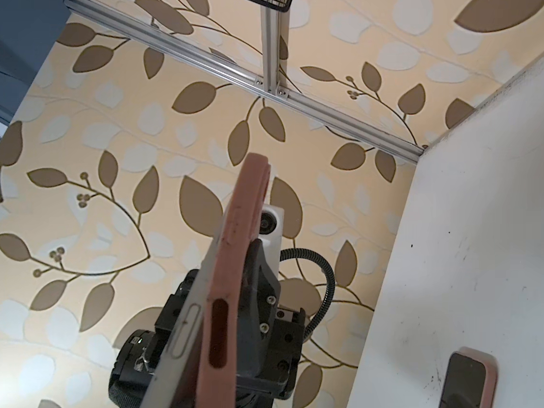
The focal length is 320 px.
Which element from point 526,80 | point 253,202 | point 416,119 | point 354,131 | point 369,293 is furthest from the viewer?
point 354,131

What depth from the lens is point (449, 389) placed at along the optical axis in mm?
337

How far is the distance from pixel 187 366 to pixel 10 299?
2.949ft

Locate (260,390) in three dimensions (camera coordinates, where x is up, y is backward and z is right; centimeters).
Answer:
(-11.3, -20.5, -0.6)

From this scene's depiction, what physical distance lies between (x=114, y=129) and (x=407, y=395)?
33.19 inches

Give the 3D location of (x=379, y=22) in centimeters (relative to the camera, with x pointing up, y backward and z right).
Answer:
(28.4, -54.0, 18.4)

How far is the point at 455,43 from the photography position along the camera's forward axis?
503 mm

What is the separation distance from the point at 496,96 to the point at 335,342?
1.962ft

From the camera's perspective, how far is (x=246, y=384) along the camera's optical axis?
0.202 m

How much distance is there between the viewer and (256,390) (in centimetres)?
20.5

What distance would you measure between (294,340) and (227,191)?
631mm

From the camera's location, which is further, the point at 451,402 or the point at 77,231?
the point at 77,231

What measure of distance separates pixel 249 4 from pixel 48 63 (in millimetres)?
551

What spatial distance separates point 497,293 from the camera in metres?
0.329

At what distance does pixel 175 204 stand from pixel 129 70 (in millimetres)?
342

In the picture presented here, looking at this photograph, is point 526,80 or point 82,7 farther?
point 82,7

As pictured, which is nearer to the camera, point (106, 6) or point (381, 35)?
point (381, 35)

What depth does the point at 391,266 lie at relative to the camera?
0.695m

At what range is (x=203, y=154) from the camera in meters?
0.861

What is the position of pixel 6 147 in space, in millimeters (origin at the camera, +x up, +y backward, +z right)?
(117, -862, -598)

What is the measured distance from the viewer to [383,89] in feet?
2.247

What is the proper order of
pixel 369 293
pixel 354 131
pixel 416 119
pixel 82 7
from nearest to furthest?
1. pixel 416 119
2. pixel 369 293
3. pixel 354 131
4. pixel 82 7

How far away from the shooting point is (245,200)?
14.2cm
